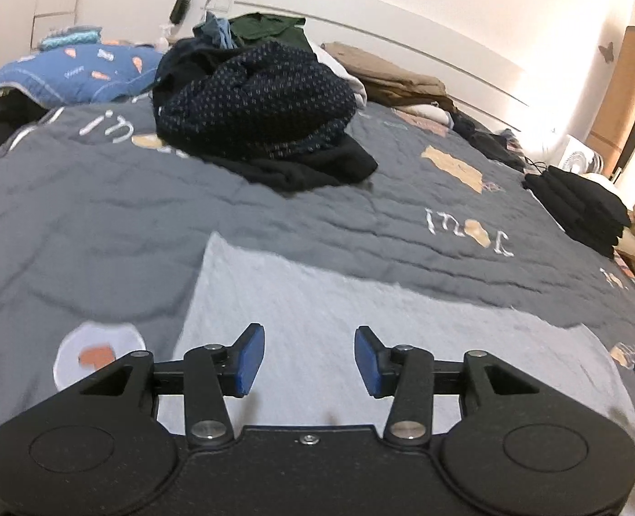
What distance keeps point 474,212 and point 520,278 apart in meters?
0.187

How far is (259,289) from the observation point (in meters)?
0.273

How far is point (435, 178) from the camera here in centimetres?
72.5

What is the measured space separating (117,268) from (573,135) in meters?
2.480

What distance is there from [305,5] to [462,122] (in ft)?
3.178

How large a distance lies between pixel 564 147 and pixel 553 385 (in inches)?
71.91

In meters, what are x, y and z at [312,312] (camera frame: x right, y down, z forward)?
(-0.004, 0.044, 0.273)

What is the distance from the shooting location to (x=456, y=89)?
5.040 ft

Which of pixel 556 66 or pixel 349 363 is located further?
pixel 556 66

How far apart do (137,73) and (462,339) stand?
975mm

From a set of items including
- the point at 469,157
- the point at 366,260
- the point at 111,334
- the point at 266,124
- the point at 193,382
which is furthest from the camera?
the point at 469,157

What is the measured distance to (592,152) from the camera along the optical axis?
1.461 metres

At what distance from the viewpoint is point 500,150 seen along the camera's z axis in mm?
1239

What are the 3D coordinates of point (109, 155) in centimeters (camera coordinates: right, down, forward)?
(-29.0, -14.2, 39.4)

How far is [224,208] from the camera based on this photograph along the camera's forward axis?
372 mm

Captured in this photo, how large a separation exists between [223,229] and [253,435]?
0.999ft

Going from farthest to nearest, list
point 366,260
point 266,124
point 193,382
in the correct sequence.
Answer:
point 266,124 → point 366,260 → point 193,382

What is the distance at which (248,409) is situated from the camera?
189mm

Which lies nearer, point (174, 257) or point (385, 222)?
point (174, 257)

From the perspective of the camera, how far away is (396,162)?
72.0cm

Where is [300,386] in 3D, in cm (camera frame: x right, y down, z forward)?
(-1.1, 8.5, 21.4)

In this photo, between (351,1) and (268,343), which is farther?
(351,1)

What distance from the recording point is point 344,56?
1225 mm
